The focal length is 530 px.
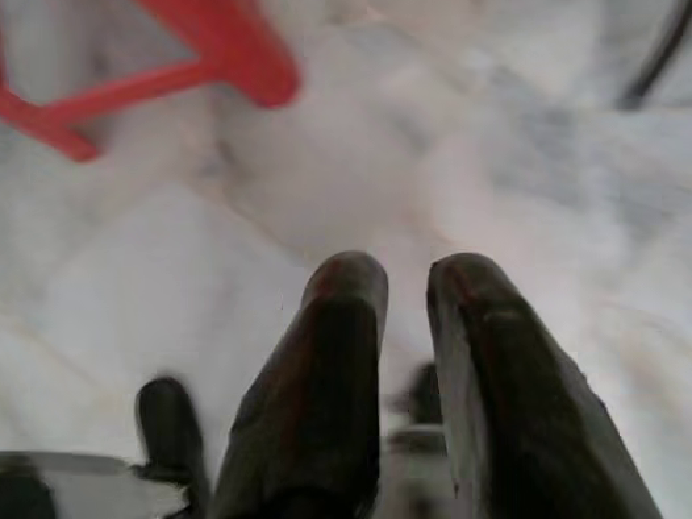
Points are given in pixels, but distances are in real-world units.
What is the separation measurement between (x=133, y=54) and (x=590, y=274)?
2.258 feet

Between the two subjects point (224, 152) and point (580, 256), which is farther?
point (224, 152)

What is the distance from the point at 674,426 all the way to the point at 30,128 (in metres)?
0.80

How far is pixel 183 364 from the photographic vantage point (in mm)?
667

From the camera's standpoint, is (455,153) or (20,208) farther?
(20,208)

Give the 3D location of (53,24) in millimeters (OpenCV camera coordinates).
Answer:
(-459, -369, 829)

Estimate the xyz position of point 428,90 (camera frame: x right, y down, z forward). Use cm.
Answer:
(10.0, -20.7, 63.5)

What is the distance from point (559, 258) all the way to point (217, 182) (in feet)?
1.41

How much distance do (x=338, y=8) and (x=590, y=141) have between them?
351 mm

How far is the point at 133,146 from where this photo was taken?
0.72 metres

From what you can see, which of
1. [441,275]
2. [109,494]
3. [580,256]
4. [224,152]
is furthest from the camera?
[224,152]

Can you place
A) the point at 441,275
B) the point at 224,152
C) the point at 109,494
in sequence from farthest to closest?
the point at 224,152, the point at 109,494, the point at 441,275

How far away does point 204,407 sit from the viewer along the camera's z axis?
66.2 cm

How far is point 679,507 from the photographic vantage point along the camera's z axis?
58.0cm

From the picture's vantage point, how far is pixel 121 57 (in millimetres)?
772

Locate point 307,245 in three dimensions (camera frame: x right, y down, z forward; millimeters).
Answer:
(-47, -17, 649)

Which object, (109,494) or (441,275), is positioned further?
(109,494)

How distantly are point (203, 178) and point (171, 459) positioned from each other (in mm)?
340

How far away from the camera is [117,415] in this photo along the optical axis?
683mm

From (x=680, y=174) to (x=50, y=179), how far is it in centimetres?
80.7

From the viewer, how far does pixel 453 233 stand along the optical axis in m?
0.63

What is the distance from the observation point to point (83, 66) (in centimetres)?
79.4

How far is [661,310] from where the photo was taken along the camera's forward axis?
583mm
